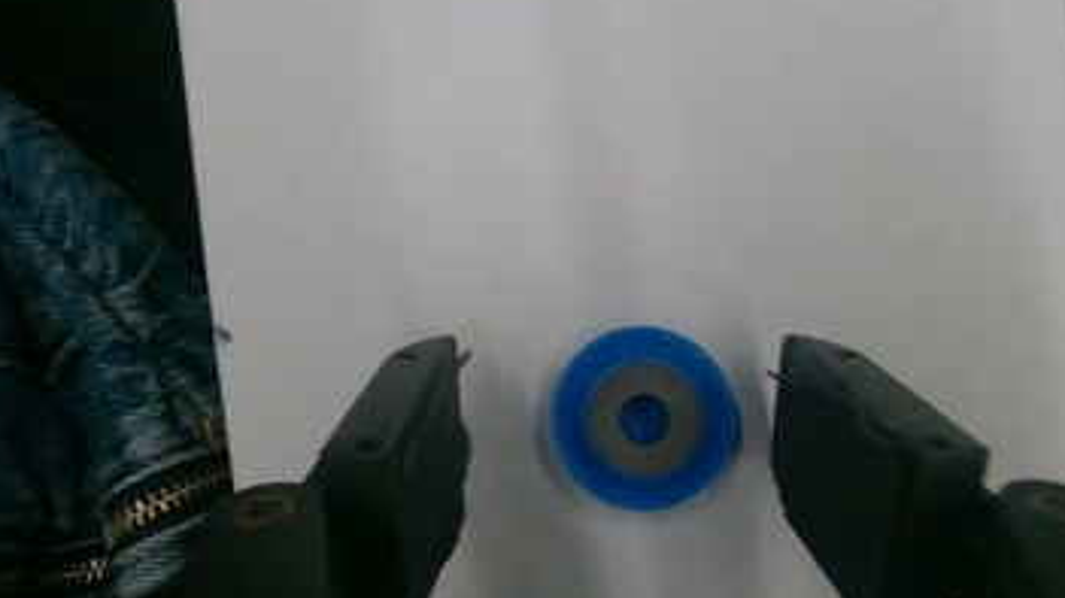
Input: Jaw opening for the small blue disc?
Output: about 2.9 centimeters
